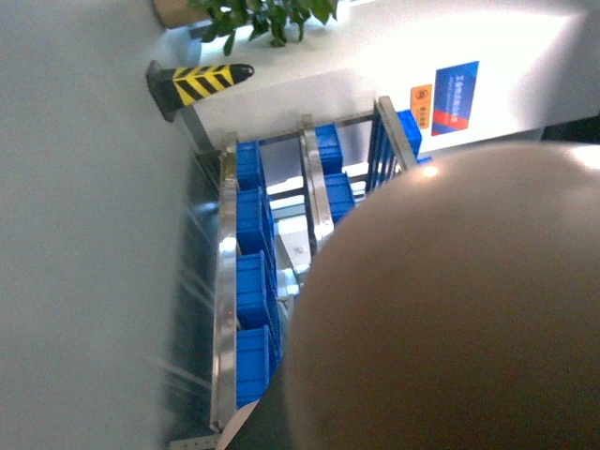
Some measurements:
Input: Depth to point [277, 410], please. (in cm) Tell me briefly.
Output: Measured from the camera, point [277, 410] is 8.2 cm away.
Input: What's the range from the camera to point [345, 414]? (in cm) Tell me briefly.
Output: Seen from the camera, point [345, 414] lies at a depth of 6.1 cm.
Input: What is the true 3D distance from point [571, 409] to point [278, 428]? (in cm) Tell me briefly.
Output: Between point [571, 409] and point [278, 428], the distance is 5.3 cm.
